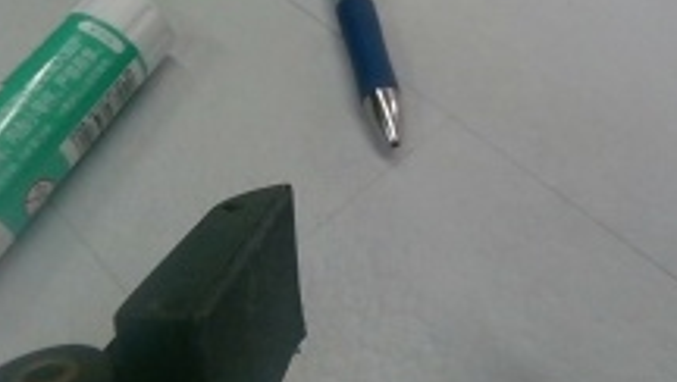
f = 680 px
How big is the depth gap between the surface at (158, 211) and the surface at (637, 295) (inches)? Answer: By about 1.3 in.
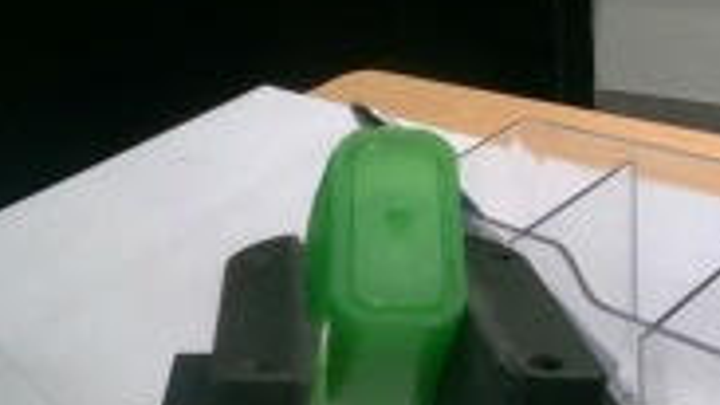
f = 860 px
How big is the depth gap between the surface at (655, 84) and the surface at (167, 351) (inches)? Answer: By about 60.0 in.
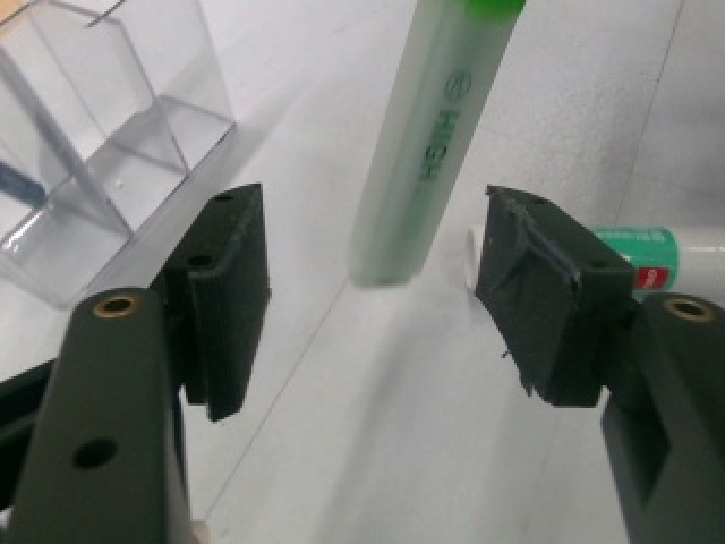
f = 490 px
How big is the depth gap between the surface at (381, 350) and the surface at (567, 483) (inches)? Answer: By about 1.0 in.
